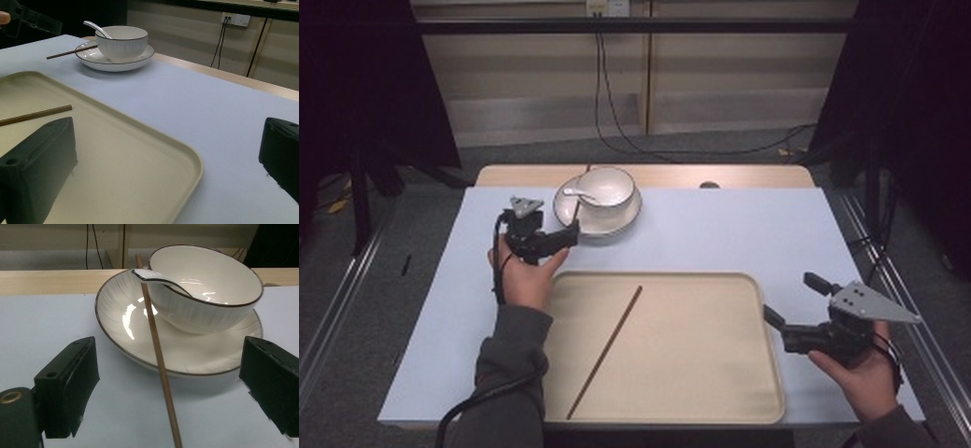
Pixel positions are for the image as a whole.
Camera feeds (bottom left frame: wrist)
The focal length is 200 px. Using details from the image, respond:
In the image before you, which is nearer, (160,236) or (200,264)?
(200,264)

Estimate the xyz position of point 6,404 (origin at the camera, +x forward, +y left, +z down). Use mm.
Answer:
(58, 41, 20)

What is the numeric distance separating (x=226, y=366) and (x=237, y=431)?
0.184 ft

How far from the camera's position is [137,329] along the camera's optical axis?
0.23m

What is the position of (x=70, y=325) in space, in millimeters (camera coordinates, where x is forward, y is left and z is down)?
(226, 88, -12)

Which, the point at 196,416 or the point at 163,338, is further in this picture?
the point at 163,338

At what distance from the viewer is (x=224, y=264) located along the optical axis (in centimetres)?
23.4

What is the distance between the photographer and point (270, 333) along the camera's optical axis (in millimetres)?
260

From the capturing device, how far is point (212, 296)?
23.9 centimetres

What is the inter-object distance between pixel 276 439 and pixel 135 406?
0.12 m

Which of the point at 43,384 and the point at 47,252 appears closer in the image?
the point at 43,384

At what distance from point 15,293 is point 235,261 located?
29.5 cm

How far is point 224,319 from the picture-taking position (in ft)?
0.58

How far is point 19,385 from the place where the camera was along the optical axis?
0.558 feet

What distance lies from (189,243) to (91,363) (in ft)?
5.14

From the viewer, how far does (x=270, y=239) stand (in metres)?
1.19

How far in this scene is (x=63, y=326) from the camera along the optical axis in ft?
0.73

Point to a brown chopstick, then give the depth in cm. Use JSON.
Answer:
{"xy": [157, 345], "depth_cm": 17.4}
